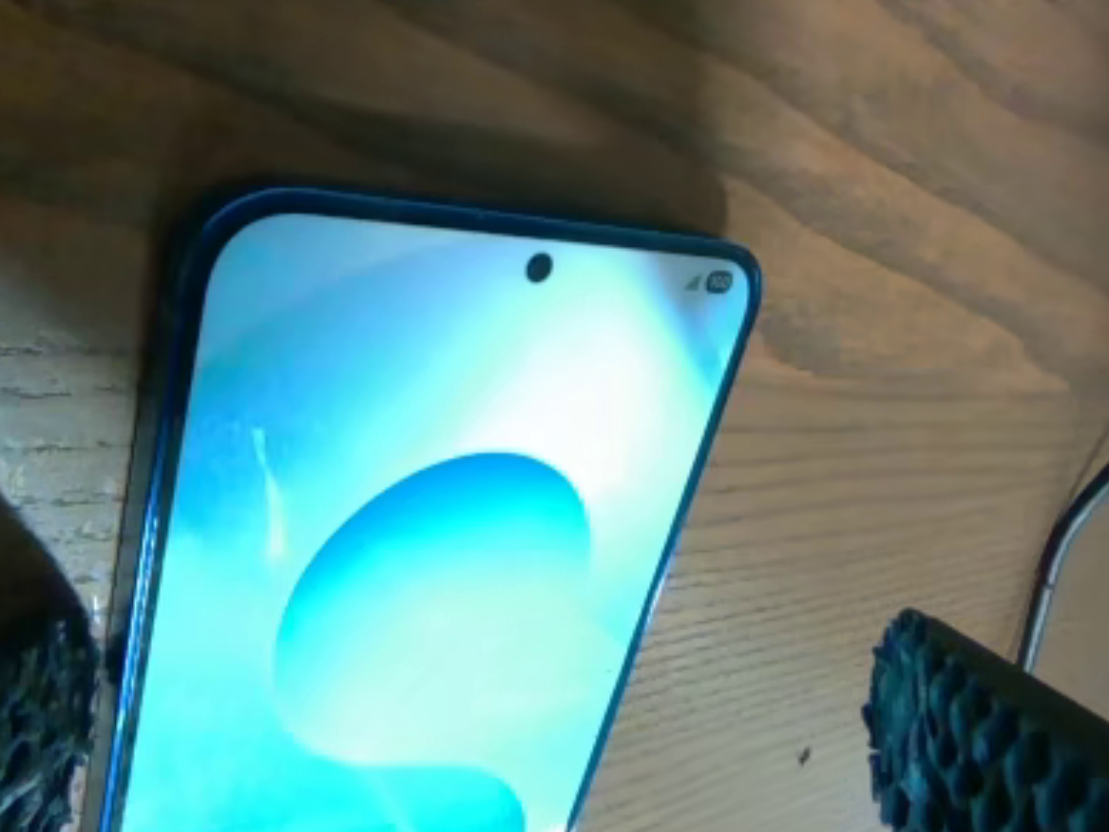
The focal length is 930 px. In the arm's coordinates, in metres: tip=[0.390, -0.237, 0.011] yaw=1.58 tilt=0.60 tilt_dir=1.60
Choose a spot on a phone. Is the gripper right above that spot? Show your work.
Phone: at (434, 394)
Going straight down, the gripper lands at: (400, 579)
Gap right in the picture: about 0.004 m
Gap up in the picture: about 0.023 m
Picture right, in the arm's axes = (cos(yaw), sin(yaw)) = (cos(1.58), sin(1.58)) = (-0.009, 1.000)
Picture up, in the arm's axes = (-sin(yaw), cos(yaw)) = (-1.000, -0.009)
Move = gap right * picture right + gap up * picture up = 0.004 * (-0.009, 1.000) + 0.023 * (-1.000, -0.009) = (-0.023, 0.004) m
Goal = tip + move = (0.390, -0.237) + (-0.023, 0.004) = (0.367, -0.233) m
Length of the move = sqrt((-0.023)^2 + 0.004^2) = 0.023 m
Lined up (within 0.02 m)? 0.023 >= 0.02, so no
